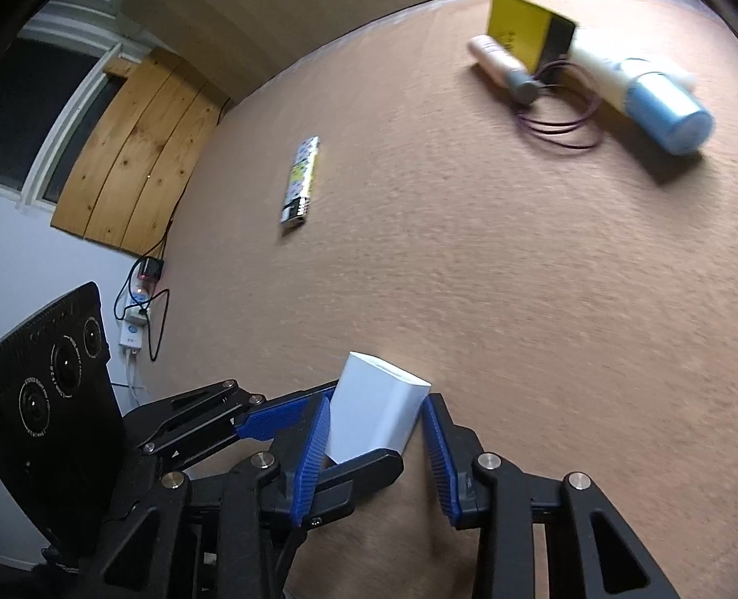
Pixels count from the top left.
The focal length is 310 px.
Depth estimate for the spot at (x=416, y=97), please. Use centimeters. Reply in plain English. The distance from the camera to the spot at (x=416, y=97) is 17.3 cm.
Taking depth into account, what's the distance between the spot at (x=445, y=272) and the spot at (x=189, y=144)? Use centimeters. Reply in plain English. Going straight from the spot at (x=445, y=272) to the spot at (x=189, y=144) covers 66.8 cm.
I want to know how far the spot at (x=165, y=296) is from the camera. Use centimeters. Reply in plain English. In camera coordinates, the spot at (x=165, y=296) has a depth of 40.8 cm.
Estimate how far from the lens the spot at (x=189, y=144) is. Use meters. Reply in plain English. In this image, the depth of the spot at (x=189, y=144) is roughly 0.523 m.
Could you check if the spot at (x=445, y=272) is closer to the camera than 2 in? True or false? false
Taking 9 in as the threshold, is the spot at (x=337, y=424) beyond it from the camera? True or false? false
